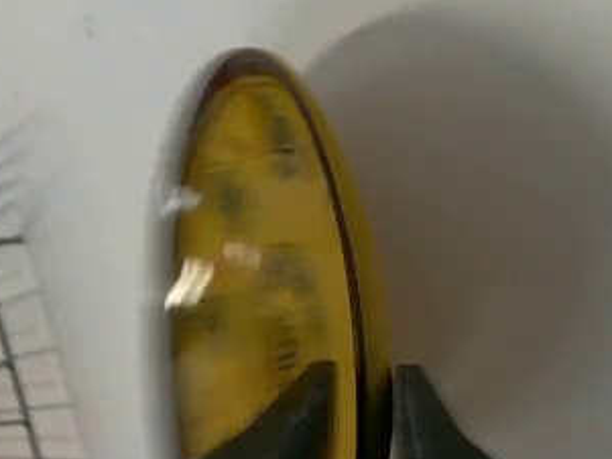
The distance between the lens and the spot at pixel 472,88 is 19.4 cm.
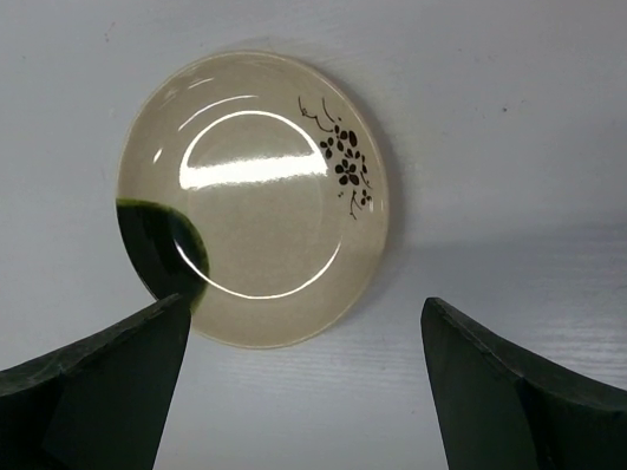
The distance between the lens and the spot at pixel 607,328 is 21.0 cm.
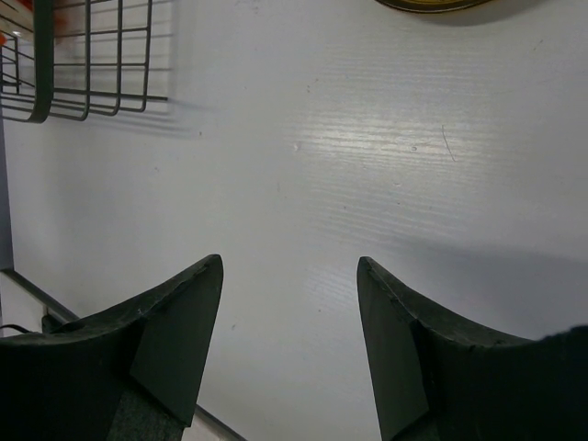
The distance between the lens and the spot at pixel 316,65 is 25.2 cm.
